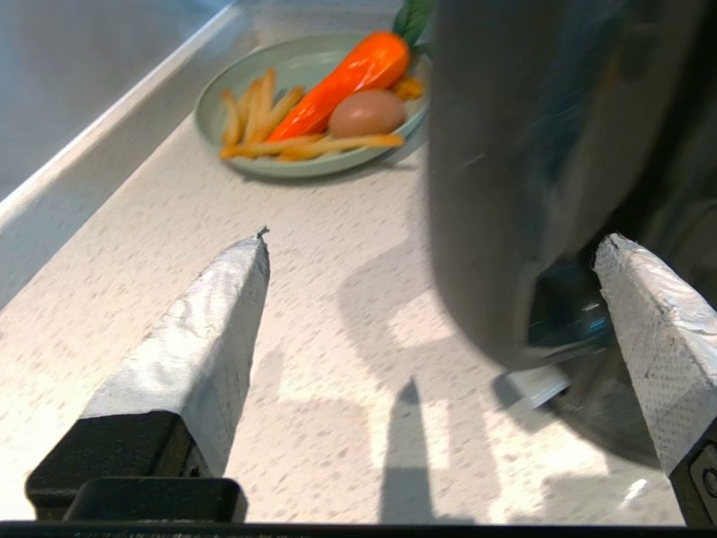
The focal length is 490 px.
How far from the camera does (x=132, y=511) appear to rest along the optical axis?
0.064 m

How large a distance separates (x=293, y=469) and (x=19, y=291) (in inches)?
9.32

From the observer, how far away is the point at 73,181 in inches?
14.38

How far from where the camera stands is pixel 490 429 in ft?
0.765

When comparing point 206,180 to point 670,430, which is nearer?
point 670,430

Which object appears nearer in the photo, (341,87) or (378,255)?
(378,255)

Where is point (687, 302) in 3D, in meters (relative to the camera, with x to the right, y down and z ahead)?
(0.066, 0.007, 0.093)

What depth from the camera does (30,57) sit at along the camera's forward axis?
34.0cm

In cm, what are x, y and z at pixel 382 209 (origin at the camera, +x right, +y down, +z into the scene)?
(1.8, -4.2, 34.5)

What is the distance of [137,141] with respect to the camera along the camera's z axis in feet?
1.352

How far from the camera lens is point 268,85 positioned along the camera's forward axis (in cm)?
44.8

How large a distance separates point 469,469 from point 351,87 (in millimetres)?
296

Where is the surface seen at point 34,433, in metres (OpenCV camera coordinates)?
(-0.173, 0.088, 0.269)

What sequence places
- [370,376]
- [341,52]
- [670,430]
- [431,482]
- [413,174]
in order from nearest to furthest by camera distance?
1. [670,430]
2. [431,482]
3. [370,376]
4. [413,174]
5. [341,52]

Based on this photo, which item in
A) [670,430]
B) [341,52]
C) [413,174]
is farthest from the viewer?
[341,52]

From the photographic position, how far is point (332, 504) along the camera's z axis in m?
0.223

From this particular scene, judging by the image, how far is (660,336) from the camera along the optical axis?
92 millimetres

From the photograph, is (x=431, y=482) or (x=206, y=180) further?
(x=206, y=180)

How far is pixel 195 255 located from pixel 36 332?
106 mm

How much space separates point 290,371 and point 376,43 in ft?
0.908

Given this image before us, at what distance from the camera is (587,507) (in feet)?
0.663

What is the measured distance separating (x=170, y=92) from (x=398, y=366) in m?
0.328

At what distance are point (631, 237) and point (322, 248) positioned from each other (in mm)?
233
